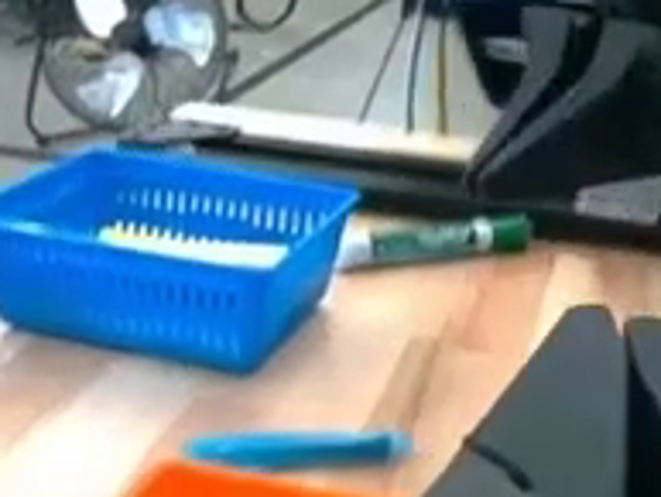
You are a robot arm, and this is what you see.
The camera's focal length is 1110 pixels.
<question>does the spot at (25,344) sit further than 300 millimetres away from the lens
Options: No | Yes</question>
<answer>Yes</answer>
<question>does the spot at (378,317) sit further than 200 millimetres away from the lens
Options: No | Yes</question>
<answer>Yes</answer>
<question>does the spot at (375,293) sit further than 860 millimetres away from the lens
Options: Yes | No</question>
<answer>No</answer>
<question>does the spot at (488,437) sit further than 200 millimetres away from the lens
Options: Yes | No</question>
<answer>No</answer>
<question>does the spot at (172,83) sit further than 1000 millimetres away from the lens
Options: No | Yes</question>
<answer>Yes</answer>
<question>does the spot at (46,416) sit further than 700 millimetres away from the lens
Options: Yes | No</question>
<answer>No</answer>
